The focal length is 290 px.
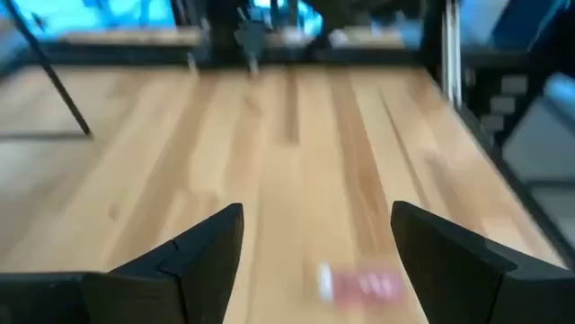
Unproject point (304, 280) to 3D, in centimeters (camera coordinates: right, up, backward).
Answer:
(1.1, -9.6, -24.3)

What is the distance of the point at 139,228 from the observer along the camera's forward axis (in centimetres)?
27.9

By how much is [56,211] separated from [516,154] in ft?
6.36

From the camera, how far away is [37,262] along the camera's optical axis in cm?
25.2

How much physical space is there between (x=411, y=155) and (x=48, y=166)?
17.11 inches

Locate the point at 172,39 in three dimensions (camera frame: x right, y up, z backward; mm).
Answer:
(-237, 253, -584)

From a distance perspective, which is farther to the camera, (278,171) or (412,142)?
(412,142)

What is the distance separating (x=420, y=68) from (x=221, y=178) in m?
0.42

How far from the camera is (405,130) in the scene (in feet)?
1.29

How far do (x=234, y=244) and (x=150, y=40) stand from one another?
61.3 centimetres

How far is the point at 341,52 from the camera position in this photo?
530 mm

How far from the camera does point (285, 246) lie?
266 mm

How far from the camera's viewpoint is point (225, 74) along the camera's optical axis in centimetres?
50.6

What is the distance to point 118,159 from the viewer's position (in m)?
0.35

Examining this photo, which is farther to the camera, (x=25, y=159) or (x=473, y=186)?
(x=25, y=159)

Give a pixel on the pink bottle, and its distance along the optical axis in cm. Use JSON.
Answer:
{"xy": [360, 283], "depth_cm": 24.1}

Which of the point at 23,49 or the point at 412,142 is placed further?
the point at 23,49

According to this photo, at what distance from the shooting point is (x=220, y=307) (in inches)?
3.24
